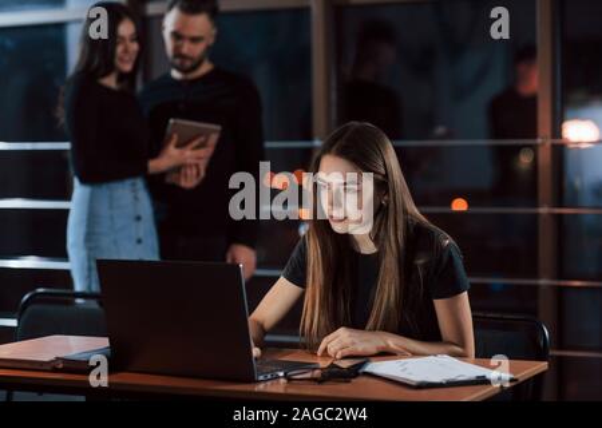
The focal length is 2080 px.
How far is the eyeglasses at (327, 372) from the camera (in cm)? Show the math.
Opposite edges: (284, 375), (363, 367)
Actual size ≈ 16.7 cm
Apparent size = sqrt((363 - 284)^2 + (375 - 367)^2) = 79 px
Depth = focal length * actual size / apparent size = 2080 * 16.7 / 79 = 439.7 cm
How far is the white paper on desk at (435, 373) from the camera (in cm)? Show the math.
Opposite edges: (365, 373), (486, 367)
Actual size ≈ 25.4 cm
Apparent size = sqrt((486 - 365)^2 + (373 - 367)^2) = 121 px
Depth = focal length * actual size / apparent size = 2080 * 25.4 / 121 = 436.6 cm
